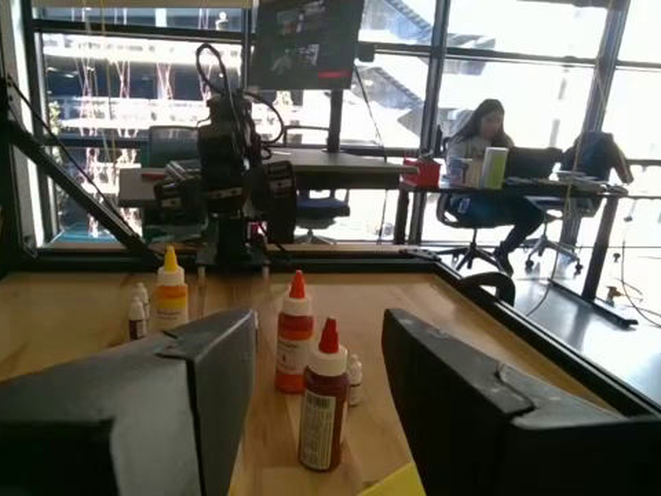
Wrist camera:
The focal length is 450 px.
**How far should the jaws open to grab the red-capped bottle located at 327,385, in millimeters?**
About 31 millimeters

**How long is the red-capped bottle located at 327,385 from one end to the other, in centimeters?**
About 11.7 centimeters

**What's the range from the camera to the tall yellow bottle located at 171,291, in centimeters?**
About 47.9 centimeters

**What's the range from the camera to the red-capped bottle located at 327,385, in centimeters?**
About 31.9 centimeters

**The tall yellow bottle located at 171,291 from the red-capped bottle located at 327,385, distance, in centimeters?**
About 22.6 centimeters

